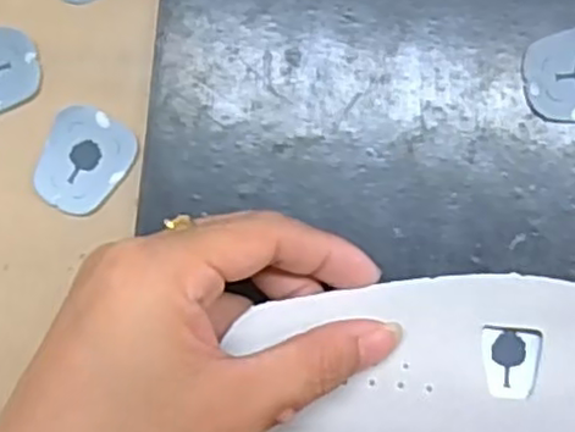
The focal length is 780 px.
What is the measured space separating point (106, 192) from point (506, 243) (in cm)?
14.6

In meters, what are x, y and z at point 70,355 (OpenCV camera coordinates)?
(-0.054, 0.035, 0.203)

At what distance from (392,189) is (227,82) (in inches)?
2.67

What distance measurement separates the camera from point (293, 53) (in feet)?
0.882

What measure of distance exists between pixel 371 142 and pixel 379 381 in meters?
0.078

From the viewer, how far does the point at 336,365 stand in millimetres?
227

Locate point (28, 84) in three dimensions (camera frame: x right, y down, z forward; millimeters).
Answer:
(-98, -50, 300)

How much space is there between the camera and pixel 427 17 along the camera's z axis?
0.264m

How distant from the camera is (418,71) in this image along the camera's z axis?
0.264 m

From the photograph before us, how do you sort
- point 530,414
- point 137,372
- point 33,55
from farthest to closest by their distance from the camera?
1. point 33,55
2. point 530,414
3. point 137,372

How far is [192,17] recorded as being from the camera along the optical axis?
273mm

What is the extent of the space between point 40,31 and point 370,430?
19.0 cm

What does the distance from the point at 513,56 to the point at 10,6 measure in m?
0.191

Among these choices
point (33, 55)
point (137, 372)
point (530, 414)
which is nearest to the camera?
point (137, 372)

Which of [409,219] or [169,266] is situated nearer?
[169,266]

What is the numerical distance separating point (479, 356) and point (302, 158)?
8.7 cm

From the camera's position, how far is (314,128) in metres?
0.267

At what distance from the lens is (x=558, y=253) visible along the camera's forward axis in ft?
0.838

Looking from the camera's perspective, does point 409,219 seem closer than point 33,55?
Yes

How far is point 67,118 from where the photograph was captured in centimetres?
29.8

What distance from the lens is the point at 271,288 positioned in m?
0.250

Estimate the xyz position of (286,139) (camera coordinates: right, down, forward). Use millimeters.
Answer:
(0, -26, 268)

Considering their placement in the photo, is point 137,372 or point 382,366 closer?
point 137,372
